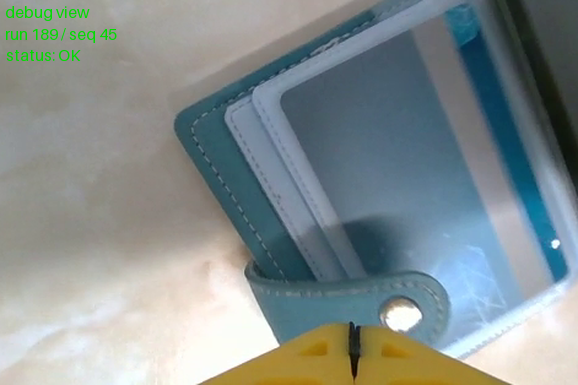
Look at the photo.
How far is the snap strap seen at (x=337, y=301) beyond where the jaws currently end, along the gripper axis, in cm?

~2 cm

